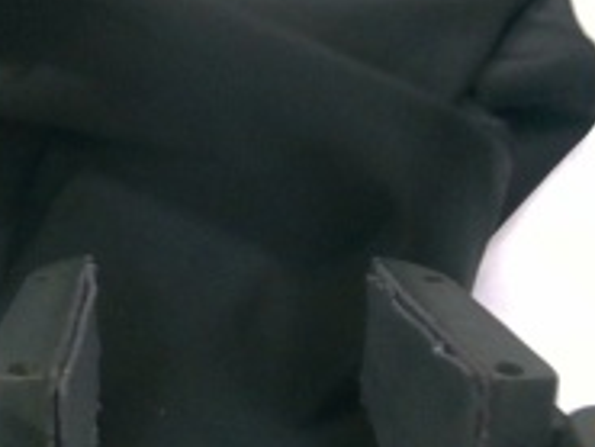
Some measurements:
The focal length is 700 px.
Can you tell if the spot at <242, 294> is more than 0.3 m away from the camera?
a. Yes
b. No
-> b
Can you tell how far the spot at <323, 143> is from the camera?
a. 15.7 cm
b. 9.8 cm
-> a
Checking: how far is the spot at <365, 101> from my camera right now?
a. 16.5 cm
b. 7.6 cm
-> a
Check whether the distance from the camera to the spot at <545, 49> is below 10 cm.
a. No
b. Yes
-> a
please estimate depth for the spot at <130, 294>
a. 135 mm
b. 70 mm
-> a
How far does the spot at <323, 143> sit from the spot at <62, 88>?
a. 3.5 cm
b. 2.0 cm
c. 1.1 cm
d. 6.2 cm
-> d
